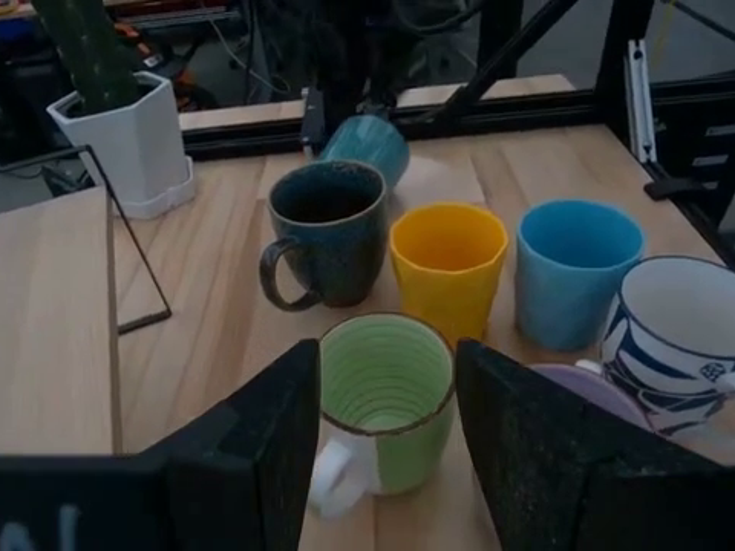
> Give me the depth of the point at (22,375).
24.1 cm, roughly.
> Is the point at (391,453) farther from the camera than the point at (527,392)? Reply YES or NO.
YES
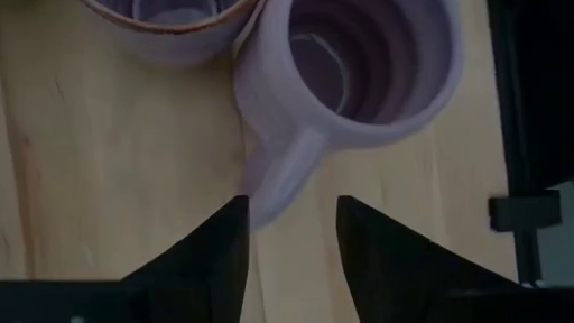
> Give me the depth of the point at (507,33).
27.7 cm, roughly.
> Is the point at (403,305) farther from the camera than the point at (323,274)? Reply YES or NO.
NO
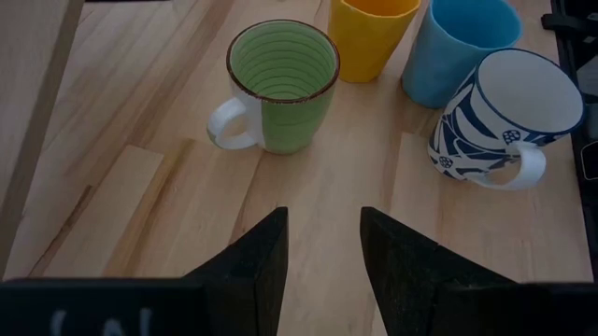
> Give me the depth of the point at (176,92).
33.9 cm, roughly.
> Is the point at (391,230) farther from the camera than the point at (234,128)? Reply YES or NO.
NO
